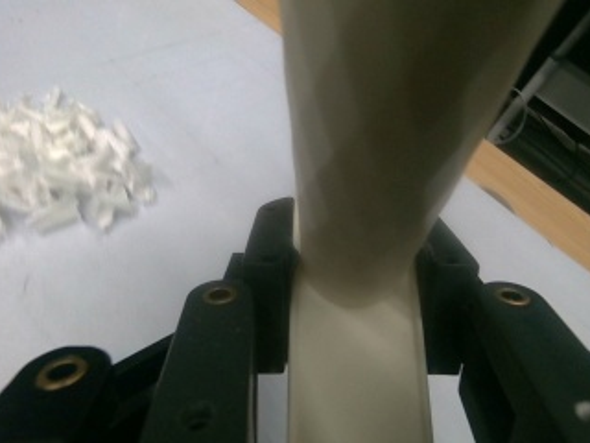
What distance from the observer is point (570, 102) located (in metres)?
1.35

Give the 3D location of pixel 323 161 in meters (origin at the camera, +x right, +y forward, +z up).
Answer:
(0.004, 0.061, 0.009)

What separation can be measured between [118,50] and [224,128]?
10.7 centimetres

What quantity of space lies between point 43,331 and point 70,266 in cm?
3.3

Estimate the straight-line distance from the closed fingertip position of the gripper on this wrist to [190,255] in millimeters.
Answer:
130

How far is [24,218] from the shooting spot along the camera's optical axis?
21.1cm

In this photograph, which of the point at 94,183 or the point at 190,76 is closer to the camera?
the point at 94,183

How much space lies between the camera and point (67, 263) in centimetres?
20.2

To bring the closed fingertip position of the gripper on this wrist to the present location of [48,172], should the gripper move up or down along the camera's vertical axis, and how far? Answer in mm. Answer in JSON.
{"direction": "up", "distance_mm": 31}

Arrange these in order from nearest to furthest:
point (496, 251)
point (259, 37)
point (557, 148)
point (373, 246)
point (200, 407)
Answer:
point (200, 407) → point (373, 246) → point (496, 251) → point (259, 37) → point (557, 148)

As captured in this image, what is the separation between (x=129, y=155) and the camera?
23.0 centimetres

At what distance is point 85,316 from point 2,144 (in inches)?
3.83

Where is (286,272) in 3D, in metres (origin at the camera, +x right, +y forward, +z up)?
(-0.002, 0.082, -0.010)

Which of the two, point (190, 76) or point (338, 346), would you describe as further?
point (190, 76)

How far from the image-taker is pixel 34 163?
0.21 metres

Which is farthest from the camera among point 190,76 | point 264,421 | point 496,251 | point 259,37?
point 259,37

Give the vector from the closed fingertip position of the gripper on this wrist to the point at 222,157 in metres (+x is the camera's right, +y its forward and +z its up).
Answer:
(-0.061, 0.156, 0.049)

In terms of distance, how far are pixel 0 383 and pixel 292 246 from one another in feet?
0.51

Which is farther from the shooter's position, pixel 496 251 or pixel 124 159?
pixel 496 251

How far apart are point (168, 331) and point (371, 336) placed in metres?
0.14

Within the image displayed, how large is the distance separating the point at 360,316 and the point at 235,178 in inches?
7.56

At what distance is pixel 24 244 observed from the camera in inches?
8.00

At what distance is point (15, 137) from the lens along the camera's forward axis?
21.3cm

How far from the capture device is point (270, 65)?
34.4 cm

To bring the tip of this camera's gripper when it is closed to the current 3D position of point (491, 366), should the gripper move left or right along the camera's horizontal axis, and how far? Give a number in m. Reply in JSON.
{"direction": "right", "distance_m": 0.020}

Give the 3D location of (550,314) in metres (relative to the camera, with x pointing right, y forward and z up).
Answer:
(0.043, 0.065, -0.016)

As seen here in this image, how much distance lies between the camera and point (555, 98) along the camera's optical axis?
1.37 metres
